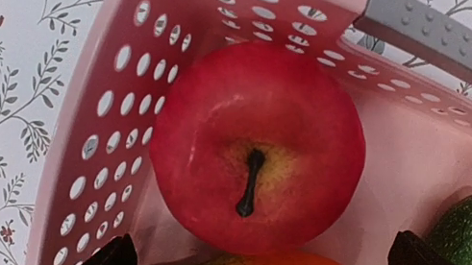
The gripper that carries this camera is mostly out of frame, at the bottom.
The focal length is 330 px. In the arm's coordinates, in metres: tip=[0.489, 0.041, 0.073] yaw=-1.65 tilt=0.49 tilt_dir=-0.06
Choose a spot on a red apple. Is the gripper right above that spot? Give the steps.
Red apple: at (258, 149)
Spot straight below the gripper: (262, 255)
Error right in the picture ≈ 0.000 m
Error up in the picture ≈ 0.034 m
Picture right, in the arm's axes = (cos(yaw), sin(yaw)) = (cos(-1.65), sin(-1.65)) = (-0.079, -0.997)
Picture up, in the arm's axes = (-sin(yaw), cos(yaw)) = (0.997, -0.079)
Move = error right · picture right + error up · picture up = 0.000 · (-0.079, -0.997) + 0.034 · (0.997, -0.079) = (0.034, -0.003) m
Target = tip + move = (0.489, 0.041) + (0.034, -0.003) = (0.523, 0.038) m
Distance to move = √(0.034² + (-0.003)²) = 0.034 m
Lined up (within 0.02 m)? 0.034 ≥ 0.02, so no
